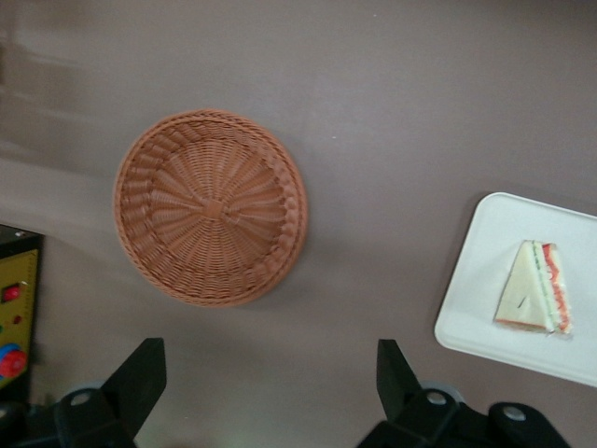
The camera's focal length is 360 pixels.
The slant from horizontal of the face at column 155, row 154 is 59°.
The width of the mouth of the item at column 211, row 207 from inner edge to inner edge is 10.8 inches.
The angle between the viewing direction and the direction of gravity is 10°.
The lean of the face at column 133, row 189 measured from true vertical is 32°.
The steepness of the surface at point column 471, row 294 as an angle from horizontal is 1°.
